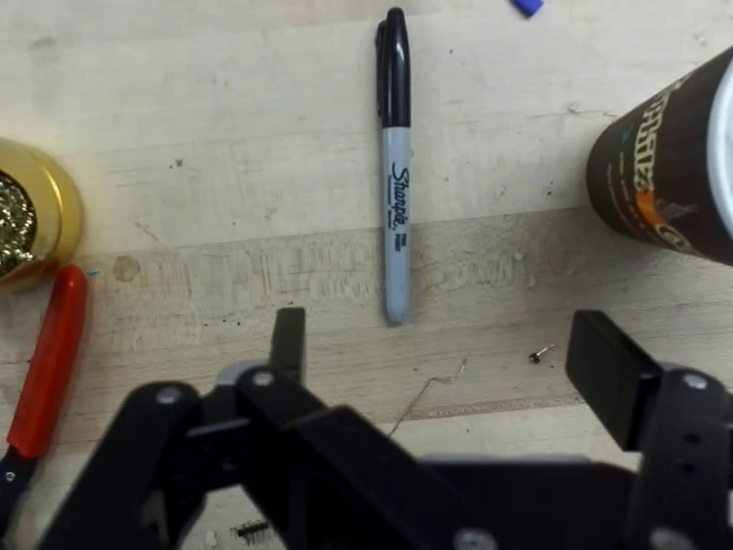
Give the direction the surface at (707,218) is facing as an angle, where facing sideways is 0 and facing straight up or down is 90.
Roughly 8 deg

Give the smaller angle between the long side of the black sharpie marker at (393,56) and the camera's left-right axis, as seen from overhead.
Roughly 89 deg

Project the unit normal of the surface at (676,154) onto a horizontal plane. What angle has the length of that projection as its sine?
Roughly 82 deg

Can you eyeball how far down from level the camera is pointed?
Roughly 83 deg

